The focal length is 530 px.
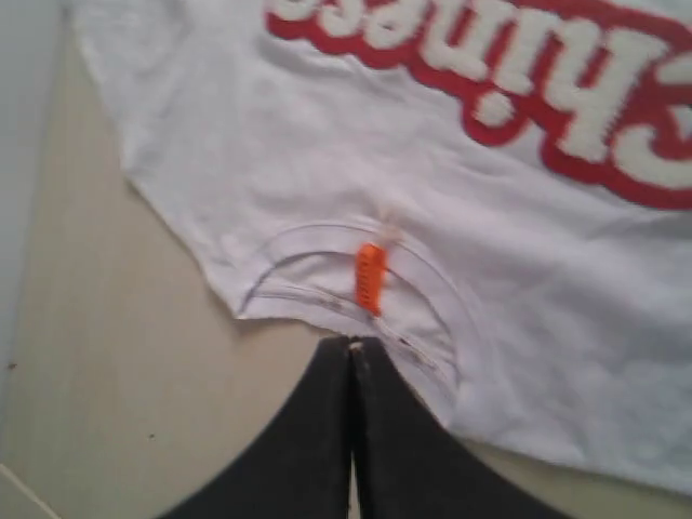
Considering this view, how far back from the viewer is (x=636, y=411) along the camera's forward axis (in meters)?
0.28

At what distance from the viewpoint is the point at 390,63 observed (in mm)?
323

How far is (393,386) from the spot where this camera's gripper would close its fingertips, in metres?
0.03

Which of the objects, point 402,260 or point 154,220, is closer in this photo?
point 402,260

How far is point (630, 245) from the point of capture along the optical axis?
0.893 ft

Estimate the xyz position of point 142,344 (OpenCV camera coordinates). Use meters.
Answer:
(-0.176, 0.095, 0.467)

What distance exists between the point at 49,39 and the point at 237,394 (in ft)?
1.20

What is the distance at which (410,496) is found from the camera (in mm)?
62

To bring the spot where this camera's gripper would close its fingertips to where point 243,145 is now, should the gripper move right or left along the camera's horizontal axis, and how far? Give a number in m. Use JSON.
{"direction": "left", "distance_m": 0.077}

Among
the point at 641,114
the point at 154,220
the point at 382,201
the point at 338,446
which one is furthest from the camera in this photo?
the point at 154,220

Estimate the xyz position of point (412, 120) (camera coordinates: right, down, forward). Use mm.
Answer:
(41, -70, 323)

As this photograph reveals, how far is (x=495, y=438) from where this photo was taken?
317mm

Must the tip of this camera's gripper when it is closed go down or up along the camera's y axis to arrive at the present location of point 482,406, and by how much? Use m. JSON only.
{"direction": "down", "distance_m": 0.069}

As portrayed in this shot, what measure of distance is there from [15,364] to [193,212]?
0.31 meters

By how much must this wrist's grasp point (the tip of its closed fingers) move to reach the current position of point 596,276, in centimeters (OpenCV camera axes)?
(13.0, -1.1, 16.1)

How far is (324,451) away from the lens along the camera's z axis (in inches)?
2.89

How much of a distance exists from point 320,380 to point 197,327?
0.36 m

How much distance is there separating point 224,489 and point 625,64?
0.897 feet

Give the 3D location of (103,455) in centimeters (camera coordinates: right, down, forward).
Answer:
(-22.8, 20.8, 50.8)

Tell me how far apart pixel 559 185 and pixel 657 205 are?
47mm

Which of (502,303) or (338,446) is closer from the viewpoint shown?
(338,446)

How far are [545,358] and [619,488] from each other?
0.253ft

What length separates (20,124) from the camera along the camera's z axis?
49.6 centimetres

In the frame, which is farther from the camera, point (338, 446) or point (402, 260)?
point (402, 260)

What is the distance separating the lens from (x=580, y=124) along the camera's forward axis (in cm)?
27.4

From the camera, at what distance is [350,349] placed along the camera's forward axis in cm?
10.8

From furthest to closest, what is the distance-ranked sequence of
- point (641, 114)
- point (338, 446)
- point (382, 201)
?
point (382, 201)
point (641, 114)
point (338, 446)
